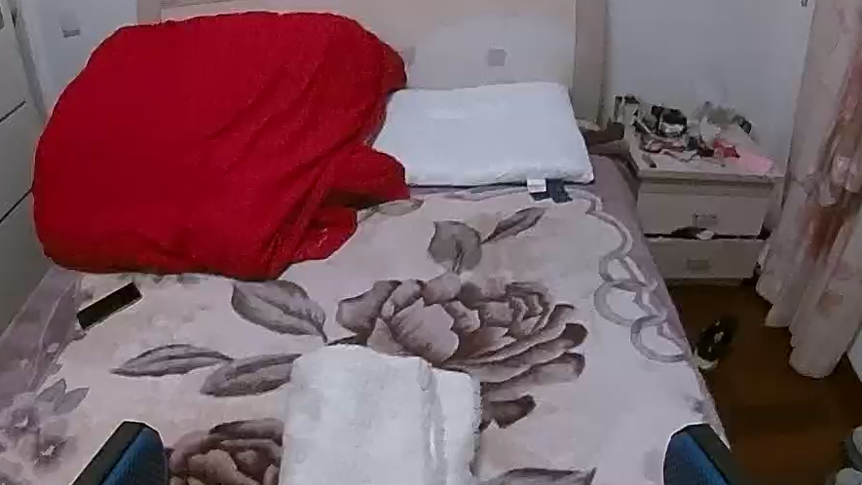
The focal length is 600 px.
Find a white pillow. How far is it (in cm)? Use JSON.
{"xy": [506, 132], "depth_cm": 150.5}
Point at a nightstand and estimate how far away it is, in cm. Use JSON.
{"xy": [701, 207], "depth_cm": 157.6}
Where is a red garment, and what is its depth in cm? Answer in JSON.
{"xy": [204, 141], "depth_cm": 123.4}
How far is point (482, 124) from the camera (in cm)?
152.7
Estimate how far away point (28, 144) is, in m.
1.731
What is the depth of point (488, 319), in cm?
108.6
